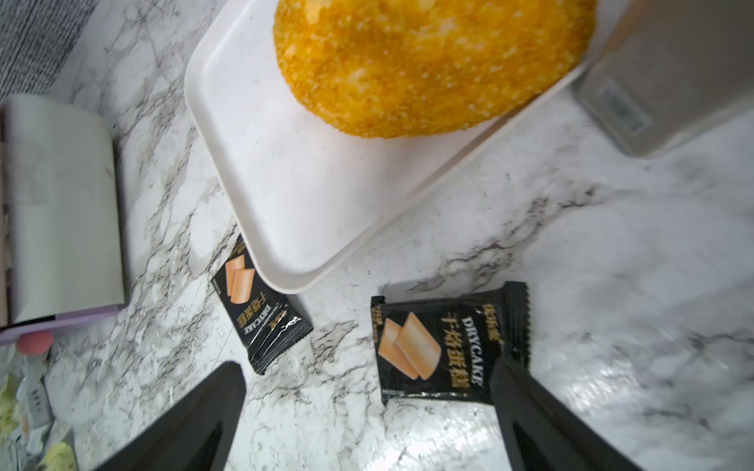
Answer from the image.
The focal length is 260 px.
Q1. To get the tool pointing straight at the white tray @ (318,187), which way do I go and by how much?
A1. 0.035 metres to the left / 0.030 metres up.

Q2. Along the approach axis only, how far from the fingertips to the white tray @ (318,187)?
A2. About 0.113 metres.

